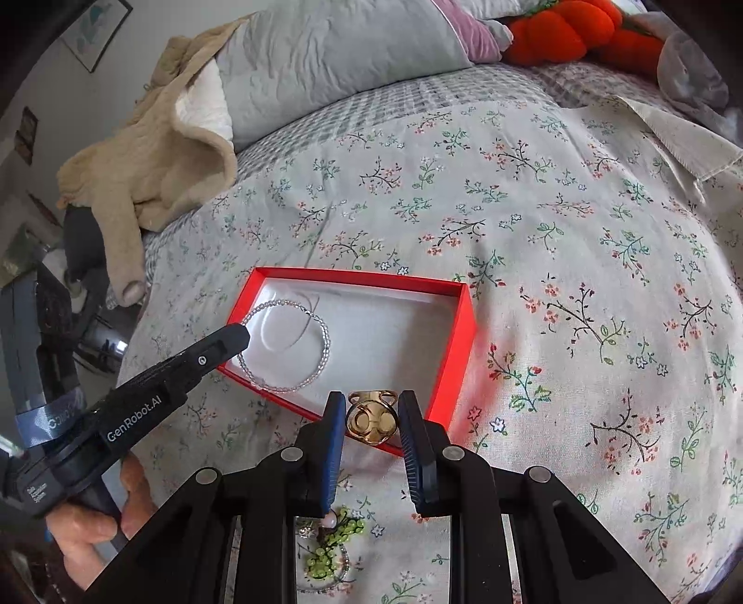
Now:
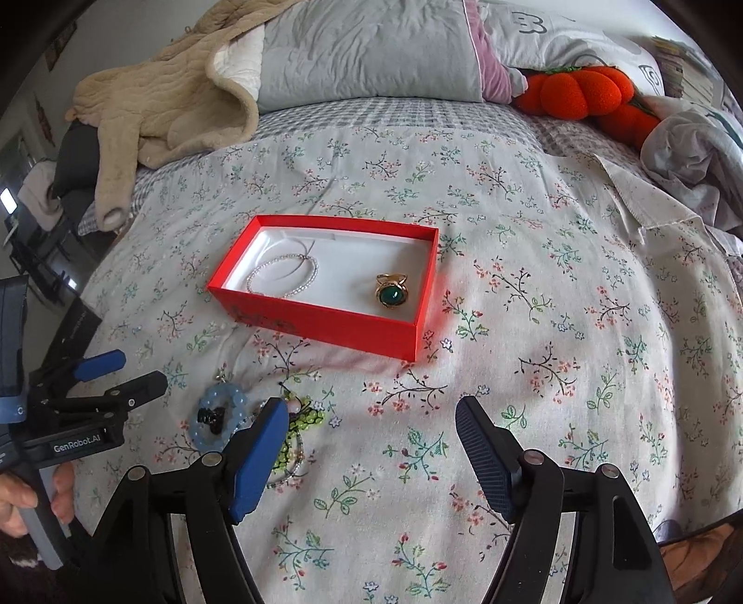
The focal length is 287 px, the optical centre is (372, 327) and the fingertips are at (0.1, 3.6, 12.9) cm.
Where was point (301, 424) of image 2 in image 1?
[340, 538]
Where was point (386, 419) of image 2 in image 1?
[432, 527]
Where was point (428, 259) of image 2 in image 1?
[453, 319]
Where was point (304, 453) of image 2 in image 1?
[350, 561]
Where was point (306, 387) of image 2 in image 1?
[339, 497]
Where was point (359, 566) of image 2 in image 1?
out of view
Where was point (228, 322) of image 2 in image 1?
[249, 415]
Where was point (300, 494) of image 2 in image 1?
[351, 599]
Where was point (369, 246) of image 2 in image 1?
[381, 301]
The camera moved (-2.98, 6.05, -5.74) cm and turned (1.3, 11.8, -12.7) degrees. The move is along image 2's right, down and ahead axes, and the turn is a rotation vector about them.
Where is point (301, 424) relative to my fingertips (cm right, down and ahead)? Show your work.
In image 1: (340, 538)
Lens distortion: too large to triangulate
Depth by eye ≈ 19.3 cm
Right of the camera ≈ -5.1 cm
Down from the camera ≈ 6.9 cm
Offset = (right, down, depth) − fingertips = (-5.1, 6.9, 19.3) − (0.1, 3.6, 12.9) = (-5.2, 3.3, 6.4) cm
Is that point where the fingertips would close? no
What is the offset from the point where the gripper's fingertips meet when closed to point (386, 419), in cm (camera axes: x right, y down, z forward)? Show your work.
In image 1: (432, 527)
Lens distortion: too large to triangulate
Depth by eye ≈ 19.7 cm
Right of the camera ≈ 0.9 cm
Down from the camera ≈ 6.6 cm
Offset = (right, down, depth) − fingertips = (0.9, 6.6, 19.7) − (0.1, 3.6, 12.9) = (0.8, 3.0, 6.8) cm
Is that point where the fingertips would close? no
